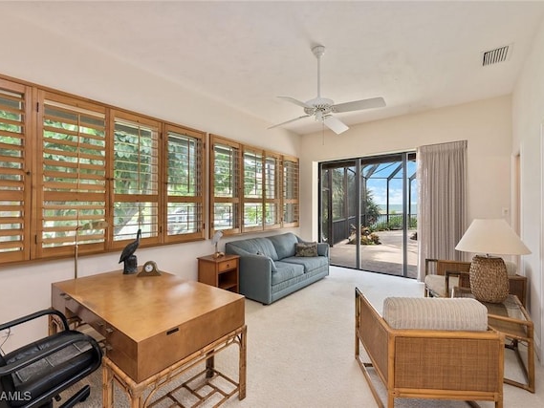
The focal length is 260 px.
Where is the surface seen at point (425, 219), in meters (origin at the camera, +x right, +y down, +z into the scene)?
(2.68, 0.27, 4.58)

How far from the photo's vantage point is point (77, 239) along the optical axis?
257cm

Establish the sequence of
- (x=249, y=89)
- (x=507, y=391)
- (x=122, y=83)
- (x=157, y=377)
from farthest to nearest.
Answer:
(x=249, y=89)
(x=122, y=83)
(x=507, y=391)
(x=157, y=377)

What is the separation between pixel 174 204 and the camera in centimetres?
353

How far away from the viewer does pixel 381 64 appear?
3048 millimetres

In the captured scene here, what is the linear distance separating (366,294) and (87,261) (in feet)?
12.4

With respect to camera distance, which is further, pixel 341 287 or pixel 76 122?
pixel 341 287

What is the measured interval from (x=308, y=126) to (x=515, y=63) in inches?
128

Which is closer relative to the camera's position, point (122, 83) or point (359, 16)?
point (359, 16)

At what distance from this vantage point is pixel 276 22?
236cm

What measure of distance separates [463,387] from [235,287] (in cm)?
292

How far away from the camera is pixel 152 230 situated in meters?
3.28

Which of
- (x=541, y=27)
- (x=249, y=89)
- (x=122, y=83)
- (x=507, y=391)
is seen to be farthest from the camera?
(x=249, y=89)

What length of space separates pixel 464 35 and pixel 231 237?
3861 millimetres

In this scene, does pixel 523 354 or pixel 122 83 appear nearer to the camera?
pixel 523 354

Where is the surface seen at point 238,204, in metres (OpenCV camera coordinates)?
(-0.57, 0.00, 4.46)

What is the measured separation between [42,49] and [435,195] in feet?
18.1

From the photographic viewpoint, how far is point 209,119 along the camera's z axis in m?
4.03

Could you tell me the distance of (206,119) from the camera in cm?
397

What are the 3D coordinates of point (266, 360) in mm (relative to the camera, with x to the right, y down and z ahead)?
(-52, 1416, 2369)

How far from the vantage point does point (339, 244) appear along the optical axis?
607 centimetres

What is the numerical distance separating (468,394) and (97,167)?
3540 millimetres

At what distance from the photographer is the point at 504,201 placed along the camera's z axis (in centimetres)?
398
